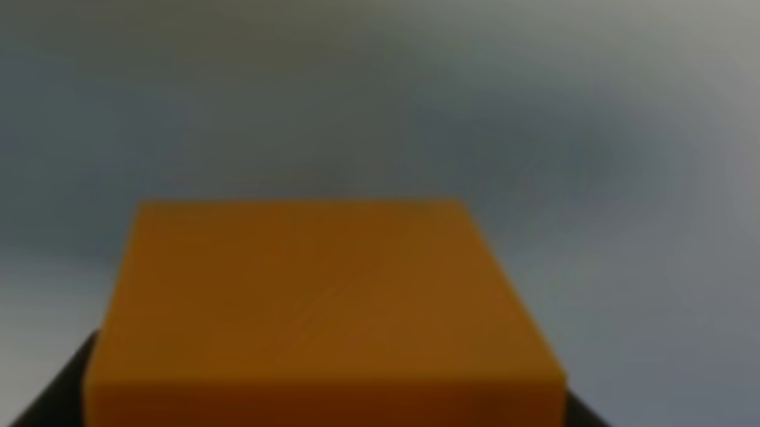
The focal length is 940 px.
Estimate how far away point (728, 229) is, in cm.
16.6
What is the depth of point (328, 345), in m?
0.090
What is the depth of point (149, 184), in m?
0.164
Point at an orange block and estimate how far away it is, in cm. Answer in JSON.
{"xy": [328, 351], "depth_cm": 8.9}
